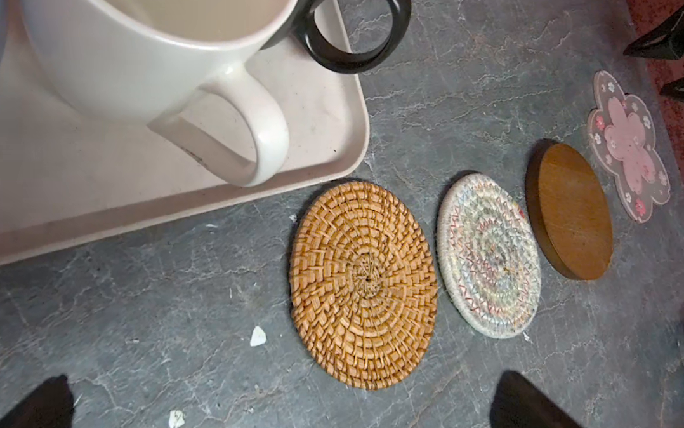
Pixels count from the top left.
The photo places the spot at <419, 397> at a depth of twenty-eight centimetres.
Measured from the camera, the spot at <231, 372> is twenty-one centimetres away.
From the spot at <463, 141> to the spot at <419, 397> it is seventeen centimetres.
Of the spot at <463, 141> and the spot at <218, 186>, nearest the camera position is the spot at <218, 186>.
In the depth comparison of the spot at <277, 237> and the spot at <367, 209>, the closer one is the spot at <277, 237>.
